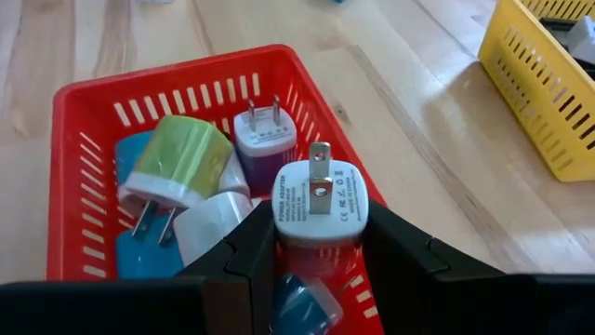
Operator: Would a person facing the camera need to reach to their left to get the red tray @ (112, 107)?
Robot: No
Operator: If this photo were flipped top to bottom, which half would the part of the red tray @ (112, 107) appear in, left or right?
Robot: Left
